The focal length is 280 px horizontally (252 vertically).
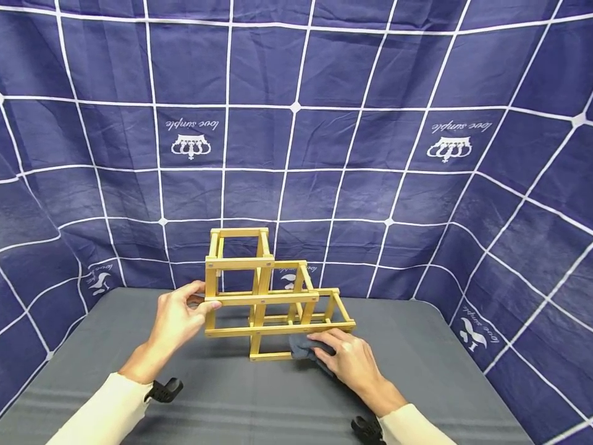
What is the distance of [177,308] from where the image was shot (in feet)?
1.55

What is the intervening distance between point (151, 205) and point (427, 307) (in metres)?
0.84

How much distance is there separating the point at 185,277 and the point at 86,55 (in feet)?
2.17

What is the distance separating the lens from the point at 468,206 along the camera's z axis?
0.76 m

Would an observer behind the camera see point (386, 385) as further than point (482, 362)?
No

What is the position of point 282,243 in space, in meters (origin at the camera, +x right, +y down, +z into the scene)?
(-0.040, 0.067, 0.801)

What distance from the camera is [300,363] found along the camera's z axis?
2.118 ft

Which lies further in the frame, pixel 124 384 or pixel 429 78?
pixel 429 78

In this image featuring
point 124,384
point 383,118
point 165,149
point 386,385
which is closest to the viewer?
point 124,384

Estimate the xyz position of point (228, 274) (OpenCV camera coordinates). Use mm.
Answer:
(-213, 181, 863)

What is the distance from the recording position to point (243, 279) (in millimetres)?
897

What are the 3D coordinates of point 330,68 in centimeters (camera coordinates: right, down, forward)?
(7.0, -35.8, 60.4)

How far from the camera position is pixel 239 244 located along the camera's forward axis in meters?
0.80

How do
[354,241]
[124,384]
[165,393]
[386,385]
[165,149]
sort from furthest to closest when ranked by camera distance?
[354,241]
[165,149]
[386,385]
[165,393]
[124,384]

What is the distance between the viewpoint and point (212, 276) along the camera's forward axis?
0.51 m

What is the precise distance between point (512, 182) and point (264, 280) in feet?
1.79

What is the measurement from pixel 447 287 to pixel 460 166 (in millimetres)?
376

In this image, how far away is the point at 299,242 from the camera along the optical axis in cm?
80.8

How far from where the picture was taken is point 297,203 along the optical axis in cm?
74.9

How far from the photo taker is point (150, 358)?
1.355 feet

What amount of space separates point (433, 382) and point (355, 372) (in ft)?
0.90

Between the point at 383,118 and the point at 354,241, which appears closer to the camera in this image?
the point at 383,118

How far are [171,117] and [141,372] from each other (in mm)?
532
